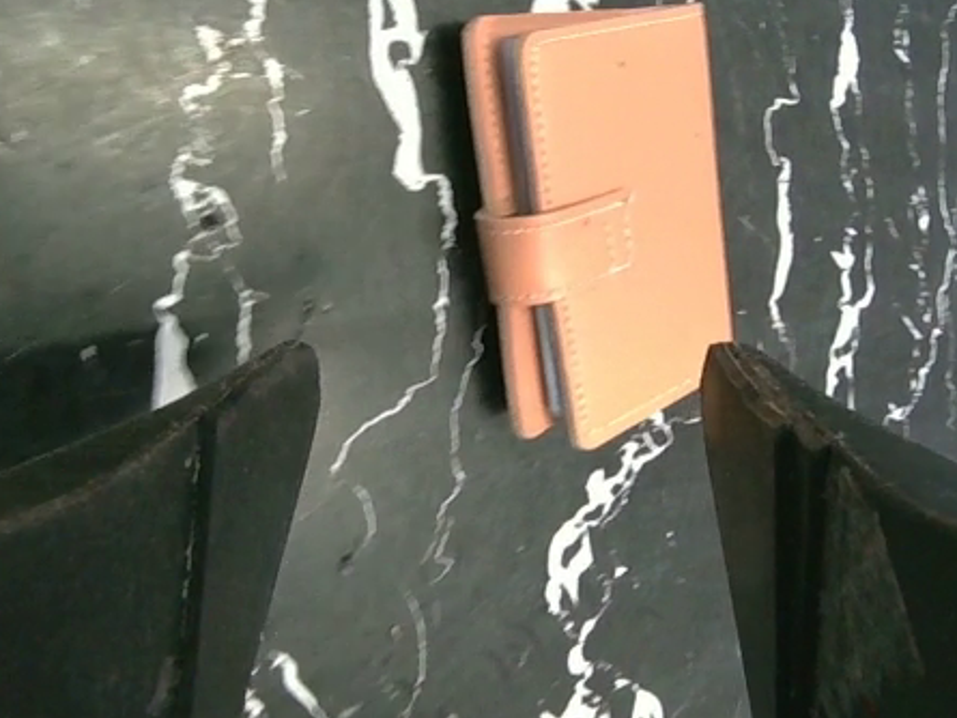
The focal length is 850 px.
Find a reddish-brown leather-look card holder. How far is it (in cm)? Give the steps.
Location: (598, 222)
Edges: (581, 13), (618, 435)
Apparent size = √((618 − 581)² + (435 − 13)²) = 424 px
Actual size ≈ 10.6 cm
Depth = focal length × actual size / apparent size = 850 × 10.6 / 424 = 21.2 cm
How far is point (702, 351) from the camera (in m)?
0.241
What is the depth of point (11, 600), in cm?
6.1
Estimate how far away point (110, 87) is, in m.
0.158
